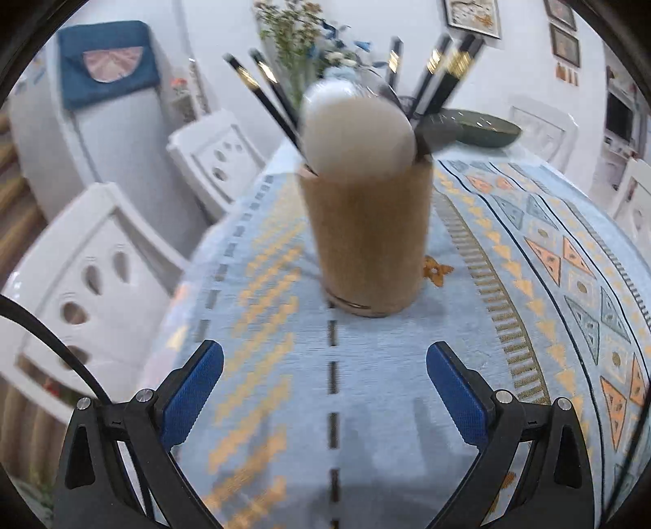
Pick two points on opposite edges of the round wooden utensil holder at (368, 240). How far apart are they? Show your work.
Actual span ~ 7.6 cm
Edges: (316, 243), (425, 238)
Span in the image = sqrt((425 - 316)**2 + (243 - 238)**2) = 109 px
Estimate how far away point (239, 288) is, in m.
0.24
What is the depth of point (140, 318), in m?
0.31
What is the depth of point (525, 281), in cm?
19.2
